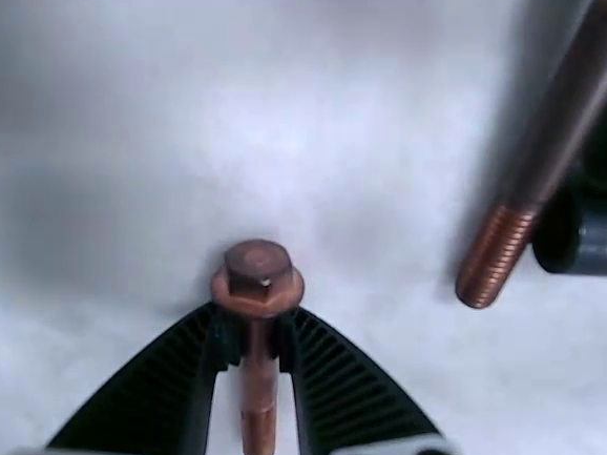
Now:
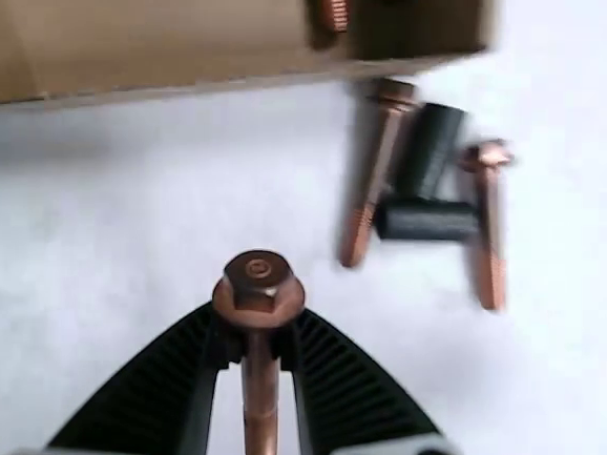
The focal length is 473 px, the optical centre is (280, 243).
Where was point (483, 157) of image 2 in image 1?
out of view
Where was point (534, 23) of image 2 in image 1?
out of view
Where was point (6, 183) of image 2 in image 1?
out of view
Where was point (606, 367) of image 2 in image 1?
out of view
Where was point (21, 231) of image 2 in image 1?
out of view
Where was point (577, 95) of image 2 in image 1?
out of view
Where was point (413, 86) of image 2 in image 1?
out of view
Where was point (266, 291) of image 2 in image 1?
moved
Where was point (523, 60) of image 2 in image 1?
out of view
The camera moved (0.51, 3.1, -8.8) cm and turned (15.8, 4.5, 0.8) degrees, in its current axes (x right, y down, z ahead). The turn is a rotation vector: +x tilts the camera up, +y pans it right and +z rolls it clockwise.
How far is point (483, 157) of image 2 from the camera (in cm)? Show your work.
Match in image 1: out of view, so can't triangulate
Depth ≈ 17.6 cm
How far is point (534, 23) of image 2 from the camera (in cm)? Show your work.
Match in image 1: out of view, so can't triangulate
Depth ≈ 17.8 cm
